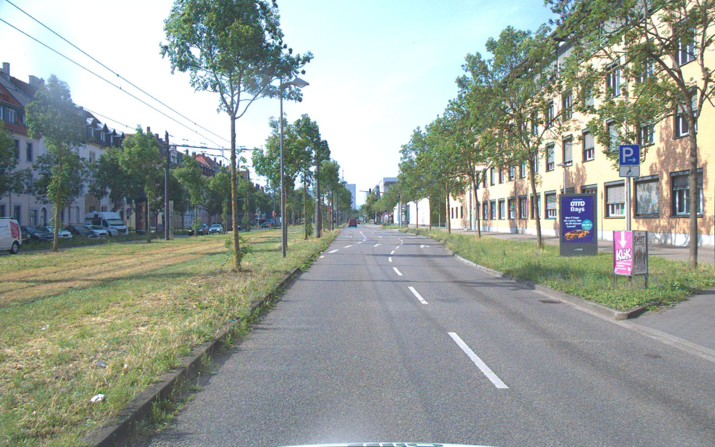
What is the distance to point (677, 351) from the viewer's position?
300 inches

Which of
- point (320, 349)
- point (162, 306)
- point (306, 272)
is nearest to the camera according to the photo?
point (320, 349)

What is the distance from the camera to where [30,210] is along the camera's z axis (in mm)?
65265

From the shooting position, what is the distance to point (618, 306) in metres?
10.4

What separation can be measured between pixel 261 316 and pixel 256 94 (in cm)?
959

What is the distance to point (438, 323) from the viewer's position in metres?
9.32

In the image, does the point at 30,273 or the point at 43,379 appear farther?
the point at 30,273

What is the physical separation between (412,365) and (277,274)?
915cm

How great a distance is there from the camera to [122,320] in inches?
347

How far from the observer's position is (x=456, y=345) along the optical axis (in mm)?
7670

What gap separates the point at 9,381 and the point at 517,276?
1338 centimetres

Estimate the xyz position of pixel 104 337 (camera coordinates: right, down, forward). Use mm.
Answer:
(-3297, 1421, 7645)

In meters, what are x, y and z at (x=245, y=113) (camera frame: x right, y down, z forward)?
(-3.17, -2.70, 16.10)

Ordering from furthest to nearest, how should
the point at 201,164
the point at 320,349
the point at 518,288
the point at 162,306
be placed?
the point at 201,164, the point at 518,288, the point at 162,306, the point at 320,349

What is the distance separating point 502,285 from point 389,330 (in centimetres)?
731

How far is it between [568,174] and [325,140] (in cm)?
1729

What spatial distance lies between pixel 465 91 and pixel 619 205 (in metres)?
12.5

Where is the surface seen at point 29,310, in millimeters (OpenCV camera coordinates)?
(-5831, 1503, 10512)

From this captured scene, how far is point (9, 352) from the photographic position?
21.9ft

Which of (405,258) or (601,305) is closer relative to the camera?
(601,305)

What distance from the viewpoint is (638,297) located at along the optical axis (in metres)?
11.0

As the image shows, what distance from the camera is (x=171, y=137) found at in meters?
47.6

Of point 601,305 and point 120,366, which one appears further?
point 601,305
